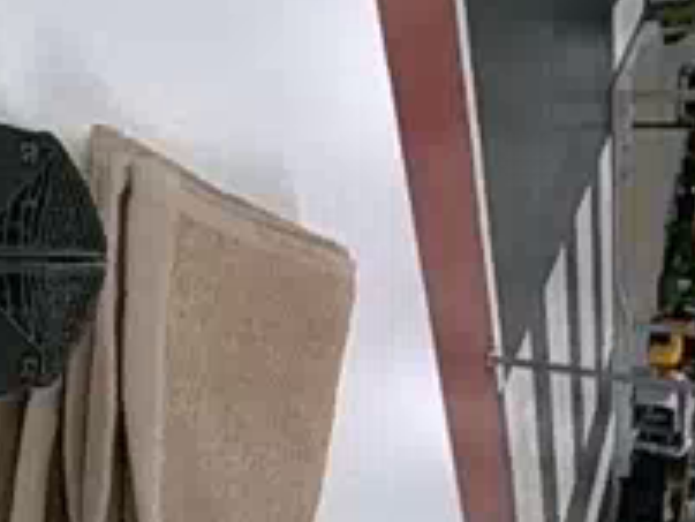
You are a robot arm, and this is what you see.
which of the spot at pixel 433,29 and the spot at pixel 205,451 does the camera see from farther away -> spot at pixel 433,29
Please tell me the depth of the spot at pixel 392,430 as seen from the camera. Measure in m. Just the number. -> 0.549
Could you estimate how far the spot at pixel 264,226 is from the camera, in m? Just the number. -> 0.332
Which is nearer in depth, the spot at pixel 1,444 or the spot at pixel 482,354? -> spot at pixel 1,444
